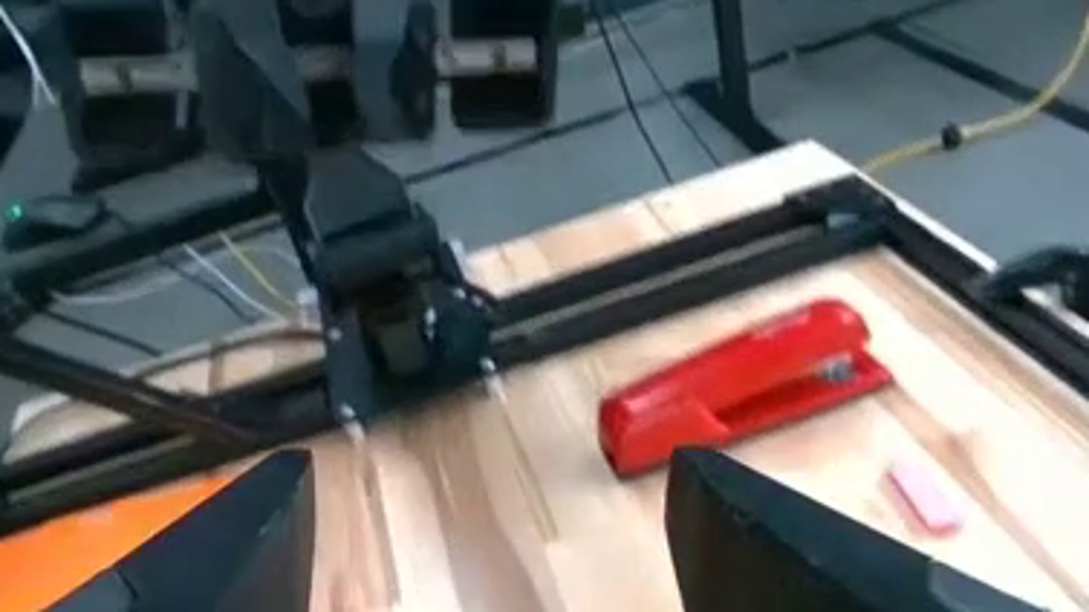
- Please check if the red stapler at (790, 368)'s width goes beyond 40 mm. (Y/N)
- Y
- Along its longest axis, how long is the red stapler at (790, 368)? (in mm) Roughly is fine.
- Somewhere around 168 mm.
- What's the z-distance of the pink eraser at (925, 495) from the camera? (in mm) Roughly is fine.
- The camera is 496 mm from the pink eraser at (925, 495).
